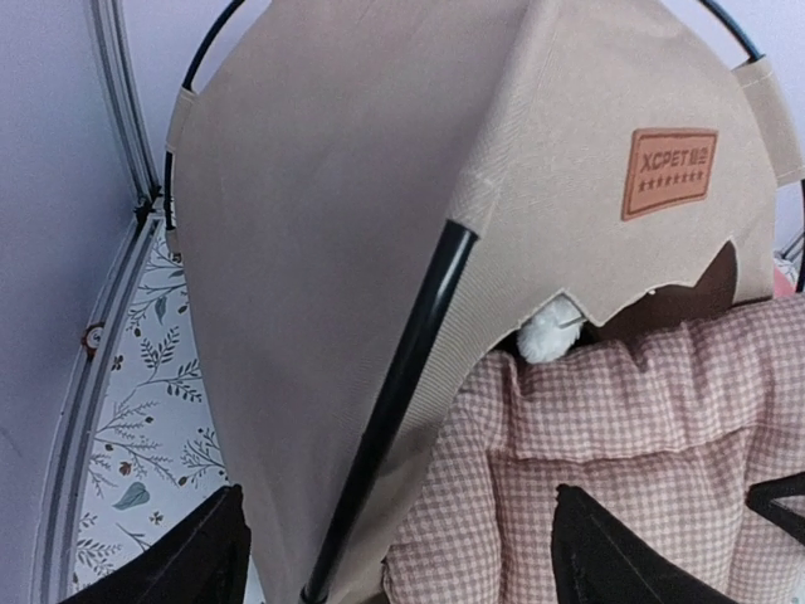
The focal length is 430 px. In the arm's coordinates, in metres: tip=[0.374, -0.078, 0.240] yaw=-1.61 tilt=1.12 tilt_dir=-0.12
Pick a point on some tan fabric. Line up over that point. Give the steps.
Tan fabric: at (667, 424)
Spot straight below the gripper: (346, 558)
Error right in the picture: about 0.170 m
Error up in the picture: about 0.053 m
Picture right, in the arm's axes = (cos(yaw), sin(yaw)) = (cos(-1.61), sin(-1.61)) = (-0.039, -0.999)
Picture up, in the arm's axes = (-sin(yaw), cos(yaw)) = (0.999, -0.039)
Move = error right * picture right + error up * picture up = 0.170 * (-0.039, -0.999) + 0.053 * (0.999, -0.039) = (0.046, -0.172) m
Goal = tip + move = (0.374, -0.078) + (0.046, -0.172) = (0.420, -0.250) m
Distance to move = sqrt(0.046^2 + (-0.172)^2) = 0.178 m
Lined up before moving (within 0.02 m)? 0.178 >= 0.02, so no
